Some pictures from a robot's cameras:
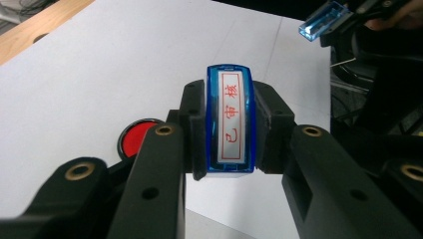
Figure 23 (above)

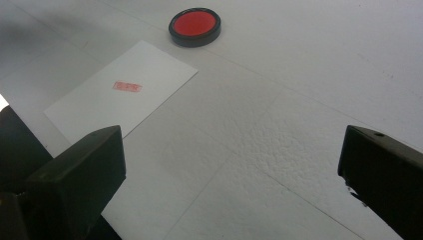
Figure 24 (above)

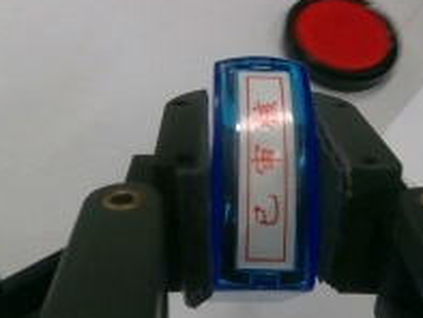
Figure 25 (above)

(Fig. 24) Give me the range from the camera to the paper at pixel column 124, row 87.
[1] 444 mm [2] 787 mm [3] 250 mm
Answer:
[3] 250 mm
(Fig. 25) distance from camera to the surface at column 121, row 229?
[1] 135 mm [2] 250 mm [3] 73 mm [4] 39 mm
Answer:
[3] 73 mm
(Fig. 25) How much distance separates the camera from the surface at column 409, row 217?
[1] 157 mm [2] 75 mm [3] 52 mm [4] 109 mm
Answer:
[2] 75 mm
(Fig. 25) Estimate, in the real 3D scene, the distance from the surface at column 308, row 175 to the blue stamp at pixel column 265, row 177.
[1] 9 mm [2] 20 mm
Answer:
[1] 9 mm
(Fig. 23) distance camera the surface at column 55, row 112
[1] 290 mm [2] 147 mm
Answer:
[1] 290 mm
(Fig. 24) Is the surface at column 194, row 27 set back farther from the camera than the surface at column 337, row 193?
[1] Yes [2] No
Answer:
[1] Yes
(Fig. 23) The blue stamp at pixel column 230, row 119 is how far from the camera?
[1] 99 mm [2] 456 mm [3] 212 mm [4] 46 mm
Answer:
[1] 99 mm
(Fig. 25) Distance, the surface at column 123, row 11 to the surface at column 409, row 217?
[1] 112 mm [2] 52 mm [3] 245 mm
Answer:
[3] 245 mm
